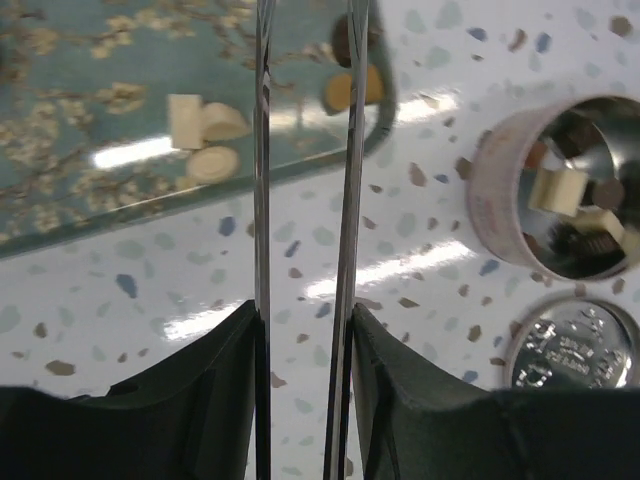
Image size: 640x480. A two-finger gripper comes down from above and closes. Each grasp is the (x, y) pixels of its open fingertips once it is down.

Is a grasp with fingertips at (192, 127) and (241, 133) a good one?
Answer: No

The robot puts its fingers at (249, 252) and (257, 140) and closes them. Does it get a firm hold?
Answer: No

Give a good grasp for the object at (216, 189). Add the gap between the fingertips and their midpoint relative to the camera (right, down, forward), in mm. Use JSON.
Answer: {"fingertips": [[195, 193], [241, 98]], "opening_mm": 76, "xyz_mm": [-78, -70, 280]}

